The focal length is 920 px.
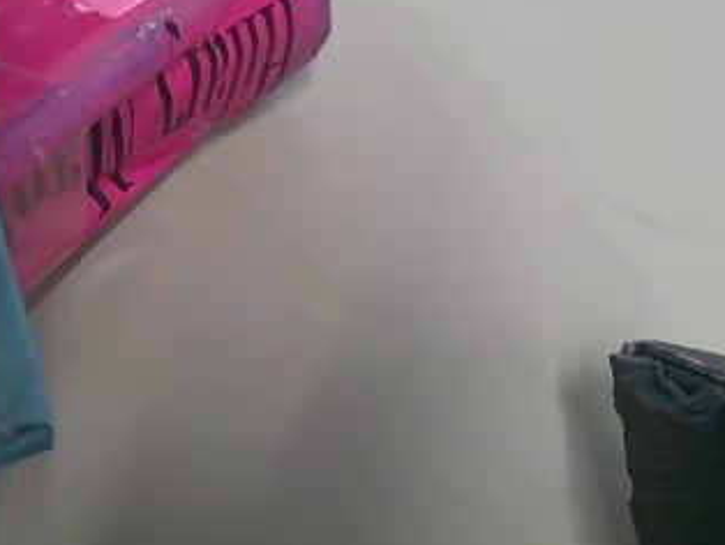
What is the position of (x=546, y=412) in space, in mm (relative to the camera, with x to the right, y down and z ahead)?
(21, 16, 109)

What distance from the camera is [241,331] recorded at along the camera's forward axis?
110mm

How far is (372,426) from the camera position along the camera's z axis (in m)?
0.10

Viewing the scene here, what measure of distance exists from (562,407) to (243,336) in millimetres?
38

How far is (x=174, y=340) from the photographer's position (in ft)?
0.35

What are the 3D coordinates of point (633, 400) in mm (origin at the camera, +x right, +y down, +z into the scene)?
(25, 12, 91)

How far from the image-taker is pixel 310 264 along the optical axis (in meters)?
0.12

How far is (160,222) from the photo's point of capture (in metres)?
0.12

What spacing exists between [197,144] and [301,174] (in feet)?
0.05

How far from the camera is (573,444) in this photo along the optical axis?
0.351ft

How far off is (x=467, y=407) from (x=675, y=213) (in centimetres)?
4.5

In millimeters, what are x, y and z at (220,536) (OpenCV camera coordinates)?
(-15, 27, 93)

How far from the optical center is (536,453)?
4.14 inches

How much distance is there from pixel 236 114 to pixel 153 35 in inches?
0.99

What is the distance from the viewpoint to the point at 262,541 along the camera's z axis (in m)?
0.09

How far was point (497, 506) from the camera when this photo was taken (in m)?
0.10

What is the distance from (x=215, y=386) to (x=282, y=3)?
0.169 feet

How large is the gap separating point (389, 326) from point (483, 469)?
2.1 cm
